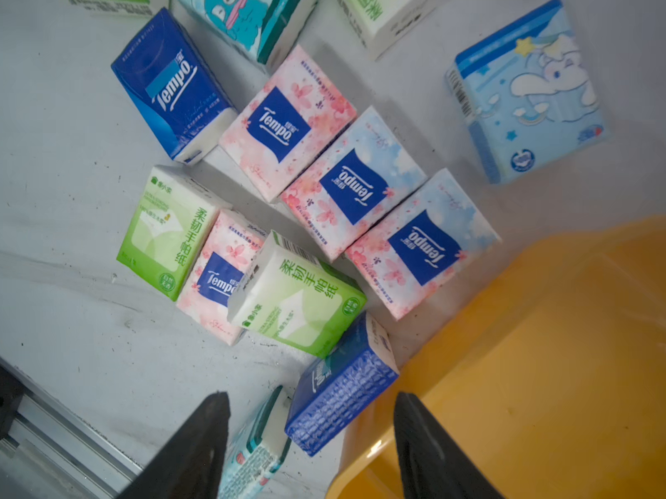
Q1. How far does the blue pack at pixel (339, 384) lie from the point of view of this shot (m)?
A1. roughly 0.16m

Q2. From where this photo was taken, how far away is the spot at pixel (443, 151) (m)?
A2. roughly 0.19m

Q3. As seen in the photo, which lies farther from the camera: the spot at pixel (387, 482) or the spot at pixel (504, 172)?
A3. the spot at pixel (387, 482)

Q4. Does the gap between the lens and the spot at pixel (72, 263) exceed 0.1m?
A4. yes

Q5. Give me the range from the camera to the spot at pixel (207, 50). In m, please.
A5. roughly 0.19m

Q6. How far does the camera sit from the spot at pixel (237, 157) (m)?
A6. roughly 0.17m

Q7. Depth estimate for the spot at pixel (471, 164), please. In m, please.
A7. roughly 0.19m

